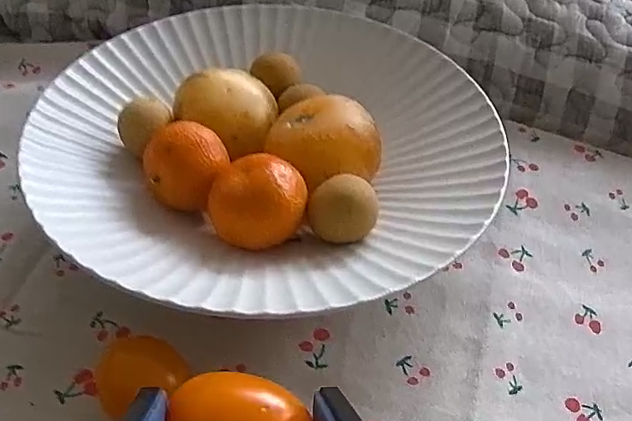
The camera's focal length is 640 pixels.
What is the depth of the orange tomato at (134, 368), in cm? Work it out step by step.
Physical span ~ 3.2 cm
Edges: (94, 390), (174, 348)
Span in the image = sqrt((174 - 94)**2 + (390 - 348)**2) = 90 px
Distance from the camera = focal length * physical span / span in the image = 640 * 3.2 / 90 = 22.8 cm
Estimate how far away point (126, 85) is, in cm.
31.1
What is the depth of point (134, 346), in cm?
21.6
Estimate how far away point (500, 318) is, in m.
0.24
